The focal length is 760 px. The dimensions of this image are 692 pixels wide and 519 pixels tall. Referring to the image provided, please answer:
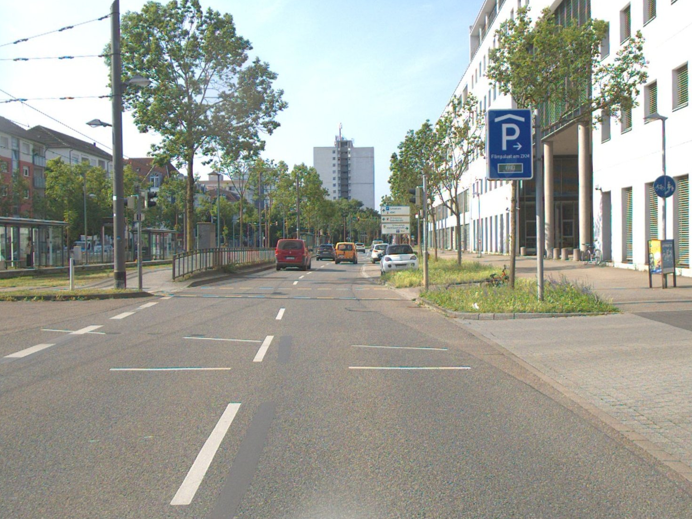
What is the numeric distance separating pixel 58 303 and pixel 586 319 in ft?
43.7

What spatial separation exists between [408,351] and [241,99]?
78.8 feet

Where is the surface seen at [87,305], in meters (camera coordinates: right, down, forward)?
(-6.59, 1.12, 19.58)

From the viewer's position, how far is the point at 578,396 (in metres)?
7.98

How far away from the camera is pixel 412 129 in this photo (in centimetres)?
3416

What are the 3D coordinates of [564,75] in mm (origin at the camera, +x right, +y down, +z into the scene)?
(5748, -4624, 19909)

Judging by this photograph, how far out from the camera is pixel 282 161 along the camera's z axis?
59.3 m

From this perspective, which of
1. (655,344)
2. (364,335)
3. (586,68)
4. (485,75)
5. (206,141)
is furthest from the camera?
(206,141)

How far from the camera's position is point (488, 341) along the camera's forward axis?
12721 mm

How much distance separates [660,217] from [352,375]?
21162 mm

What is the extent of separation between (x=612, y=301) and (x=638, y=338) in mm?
5612

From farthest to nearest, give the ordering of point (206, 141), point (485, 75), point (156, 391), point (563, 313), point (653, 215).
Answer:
point (206, 141)
point (653, 215)
point (485, 75)
point (563, 313)
point (156, 391)

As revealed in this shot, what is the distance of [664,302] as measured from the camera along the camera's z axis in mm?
16648

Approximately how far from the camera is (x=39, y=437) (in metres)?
6.22

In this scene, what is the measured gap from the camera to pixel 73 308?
18813 mm

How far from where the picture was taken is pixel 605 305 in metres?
15.9

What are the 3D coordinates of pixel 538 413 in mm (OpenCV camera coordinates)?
(1789, 1363, 7075)

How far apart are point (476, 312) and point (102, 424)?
36.1 ft

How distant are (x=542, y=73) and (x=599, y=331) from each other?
9057 millimetres

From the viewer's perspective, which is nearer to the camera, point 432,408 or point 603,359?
point 432,408

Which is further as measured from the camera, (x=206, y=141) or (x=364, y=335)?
(x=206, y=141)

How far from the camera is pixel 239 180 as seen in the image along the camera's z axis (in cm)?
4815

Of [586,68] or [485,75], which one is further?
[485,75]
